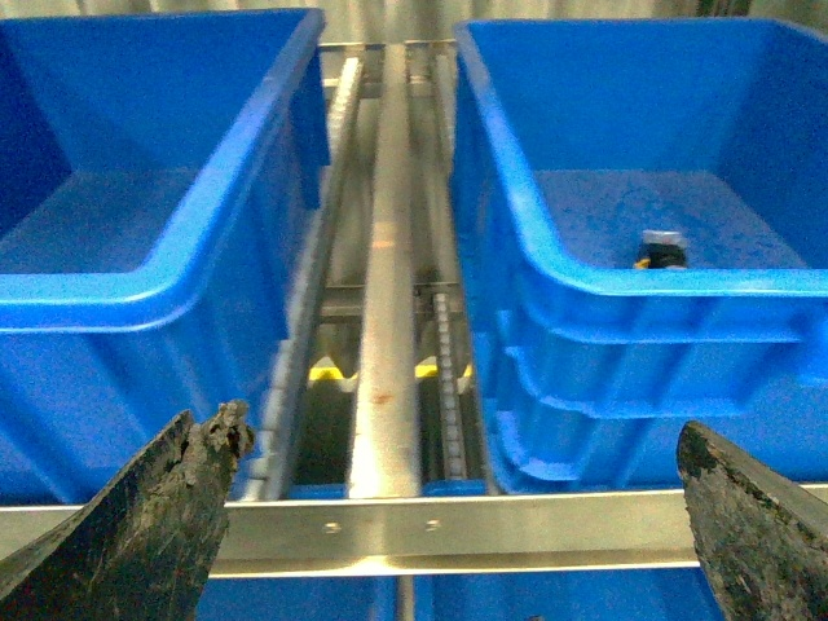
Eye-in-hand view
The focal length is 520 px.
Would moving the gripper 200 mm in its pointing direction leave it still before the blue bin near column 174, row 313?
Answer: No.
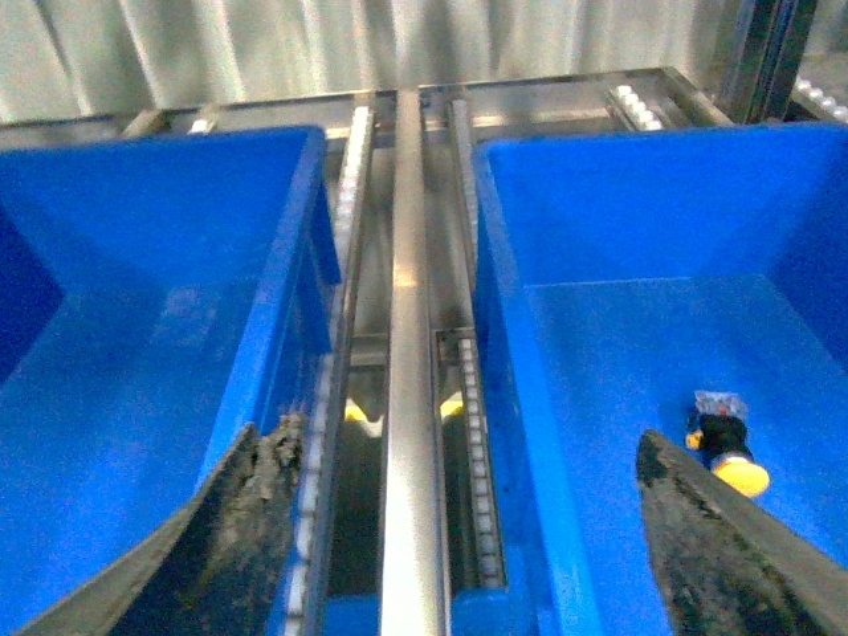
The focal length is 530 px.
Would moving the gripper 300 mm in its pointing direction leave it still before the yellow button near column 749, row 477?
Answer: No.
